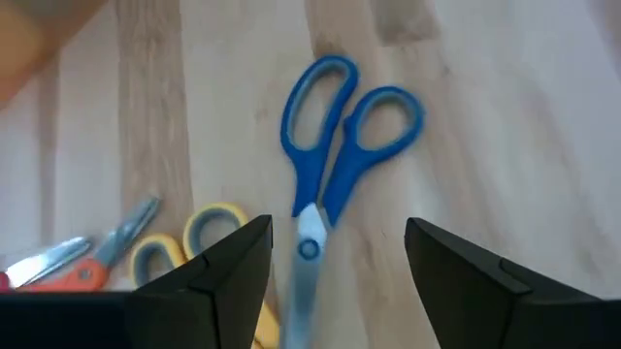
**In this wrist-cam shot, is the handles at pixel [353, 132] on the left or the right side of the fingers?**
right

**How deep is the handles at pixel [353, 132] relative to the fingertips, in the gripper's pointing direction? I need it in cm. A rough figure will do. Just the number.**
9

